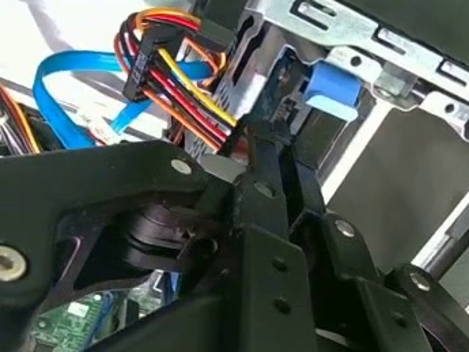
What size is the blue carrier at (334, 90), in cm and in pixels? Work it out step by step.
Actual size ≈ 1.7 cm
Edge pixels: (309, 80), (358, 100)
Apparent size = √((358 − 309)² + (100 − 80)²) = 53 px
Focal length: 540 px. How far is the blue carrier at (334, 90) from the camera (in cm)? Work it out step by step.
Depth = focal length × actual size / apparent size = 540 × 1.7 / 53 = 17.3 cm
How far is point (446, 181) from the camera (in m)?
0.204
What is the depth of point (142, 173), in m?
0.102
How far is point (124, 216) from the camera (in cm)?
10.5
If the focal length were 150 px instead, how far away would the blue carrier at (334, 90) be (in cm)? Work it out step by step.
Depth = focal length × actual size / apparent size = 150 × 1.7 / 53 = 4.8 cm
